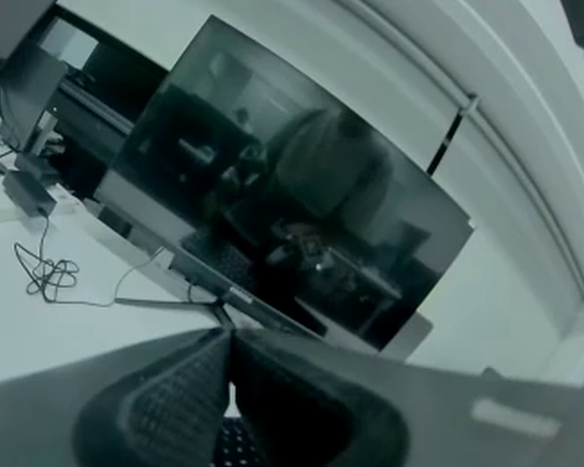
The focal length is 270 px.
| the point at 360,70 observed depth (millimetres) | 847 |
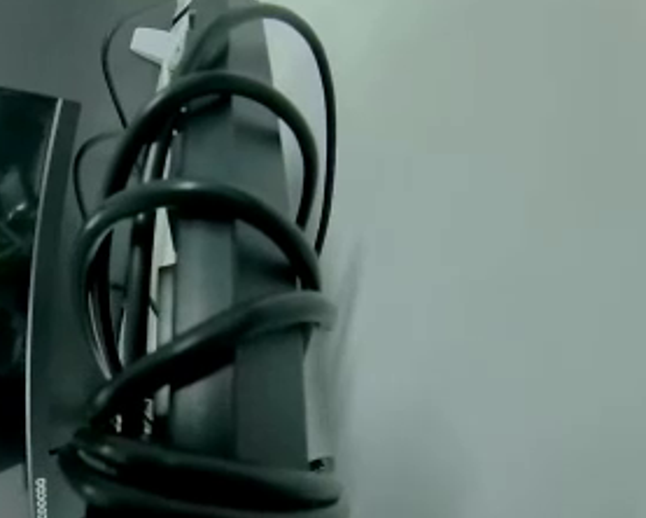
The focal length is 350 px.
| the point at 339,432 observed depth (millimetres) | 141 |
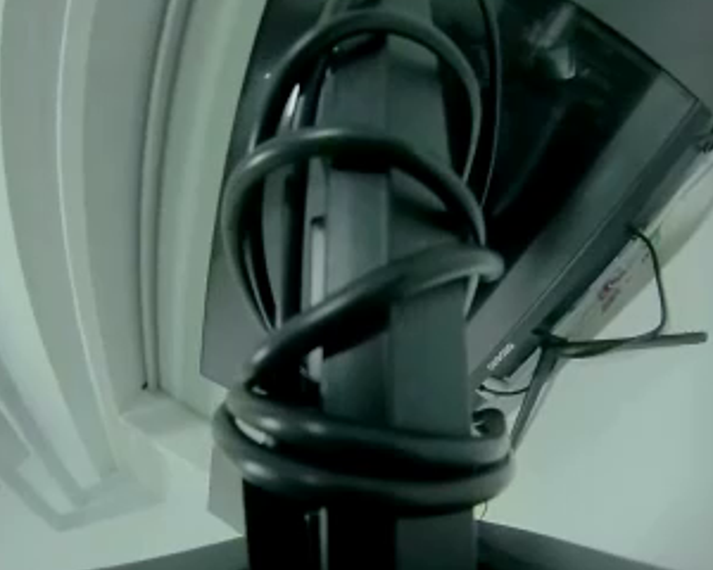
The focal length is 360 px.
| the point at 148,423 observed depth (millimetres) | 1437 |
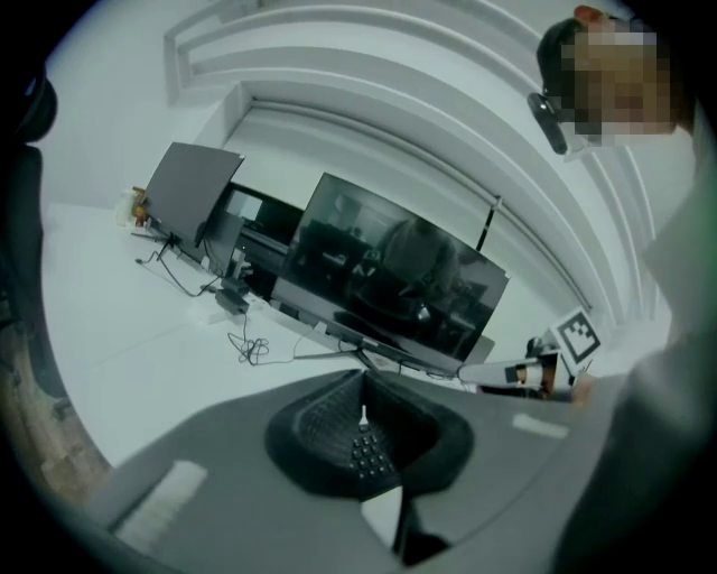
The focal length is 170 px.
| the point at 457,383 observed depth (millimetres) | 612 |
